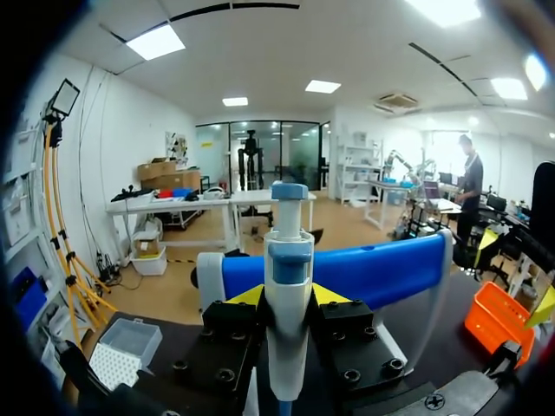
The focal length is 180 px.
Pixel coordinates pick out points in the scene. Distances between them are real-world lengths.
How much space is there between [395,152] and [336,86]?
1737mm

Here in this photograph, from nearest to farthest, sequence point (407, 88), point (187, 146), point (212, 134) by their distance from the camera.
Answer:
point (407, 88) < point (187, 146) < point (212, 134)

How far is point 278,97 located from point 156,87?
280.0 cm

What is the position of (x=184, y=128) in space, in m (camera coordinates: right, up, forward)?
(-2.779, 2.403, 4.029)

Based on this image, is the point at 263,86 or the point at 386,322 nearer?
the point at 386,322

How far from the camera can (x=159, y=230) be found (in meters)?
2.324

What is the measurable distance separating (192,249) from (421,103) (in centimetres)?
503.2

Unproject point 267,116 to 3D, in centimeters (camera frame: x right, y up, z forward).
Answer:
(-59.1, 313.0, 511.4)

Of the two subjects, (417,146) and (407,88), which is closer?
(407,88)

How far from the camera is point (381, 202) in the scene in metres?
4.509

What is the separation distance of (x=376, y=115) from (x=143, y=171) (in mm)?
5520

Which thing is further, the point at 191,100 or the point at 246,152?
the point at 191,100

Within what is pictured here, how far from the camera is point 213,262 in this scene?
13.1 cm

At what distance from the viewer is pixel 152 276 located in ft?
5.048

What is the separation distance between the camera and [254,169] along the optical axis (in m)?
2.899

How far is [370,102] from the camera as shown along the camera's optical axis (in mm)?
3407

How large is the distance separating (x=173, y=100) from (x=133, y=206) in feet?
9.909

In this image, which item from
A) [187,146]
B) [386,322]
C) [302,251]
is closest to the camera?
[302,251]

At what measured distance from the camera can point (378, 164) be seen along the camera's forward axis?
4345mm

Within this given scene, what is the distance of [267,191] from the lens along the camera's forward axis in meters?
2.002

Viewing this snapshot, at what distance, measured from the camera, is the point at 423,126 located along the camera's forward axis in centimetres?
397.2

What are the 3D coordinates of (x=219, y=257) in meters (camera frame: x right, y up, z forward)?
(-0.053, -0.032, 0.137)

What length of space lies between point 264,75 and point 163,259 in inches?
126.46
